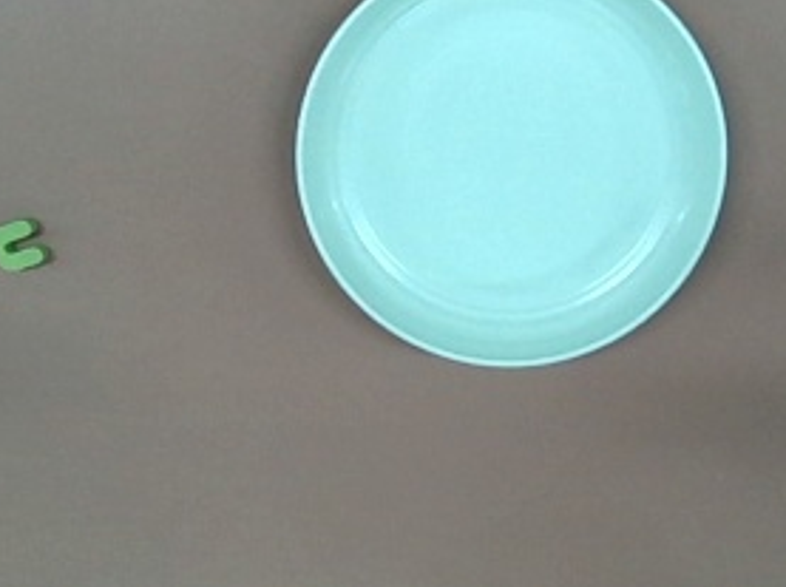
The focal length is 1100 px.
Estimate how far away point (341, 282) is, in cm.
52.1
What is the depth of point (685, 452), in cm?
56.0
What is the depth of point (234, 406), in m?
0.563
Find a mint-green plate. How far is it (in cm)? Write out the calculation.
Position in the image: (515, 120)
Edges: (296, 154), (724, 154)
Size in pixels = 724 - 296 = 428 px
Actual size ≈ 19.8 cm
Distance = focal length × actual size / size in pixels = 1100 × 19.8 / 428 = 50.9 cm
